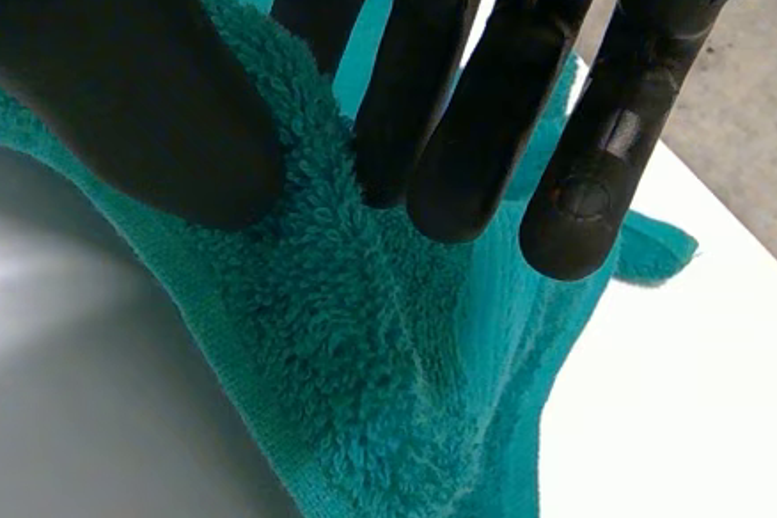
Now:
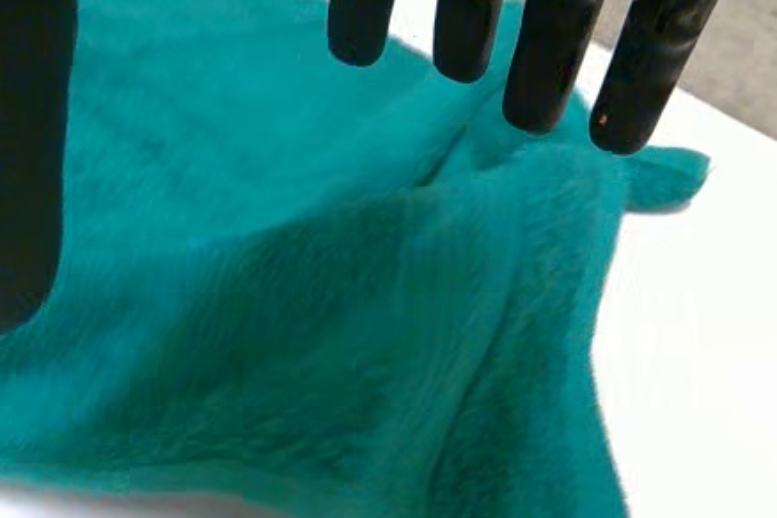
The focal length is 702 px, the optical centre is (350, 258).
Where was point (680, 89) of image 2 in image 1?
[677, 158]
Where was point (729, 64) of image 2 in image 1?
[731, 149]
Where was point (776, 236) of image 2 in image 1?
[731, 330]
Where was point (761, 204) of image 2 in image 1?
[725, 295]
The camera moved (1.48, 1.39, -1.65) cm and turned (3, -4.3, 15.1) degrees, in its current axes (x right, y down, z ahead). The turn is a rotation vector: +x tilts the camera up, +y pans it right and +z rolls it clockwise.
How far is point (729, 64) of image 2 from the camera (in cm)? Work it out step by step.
In image 1: (731, 149)
Lens distortion: small
Corrected for the turn = (731, 149) rotated by (-3, 4.3, -15.1) degrees = (758, 77)
Shift in x = 758 - 729 = 29 px
Pixels from centre = 758 - 350 = 408 px
Depth = (focal length * move right - pixels from centre * move ahead) / shift = (702 * 1.48 - 408 * (-1.65)) / 29 = (1038.96 - (-673.2)) / 29 = 1712.16 / 29 = 59.0 cm
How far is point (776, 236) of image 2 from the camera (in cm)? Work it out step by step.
In image 1: (731, 330)
Lens distortion: small
Corrected for the turn = (731, 330) rotated by (-3, 4.3, -15.1) degrees = (814, 257)
Shift in x = 814 - 776 = 38 px
Pixels from centre = 814 - 350 = 464 px
Depth = (focal length * move right - pixels from centre * move ahead) / shift = (702 * 1.48 - 464 * (-1.65)) / 38 = (1038.96 - (-765.6)) / 38 = 1804.56 / 38 = 47.5 cm
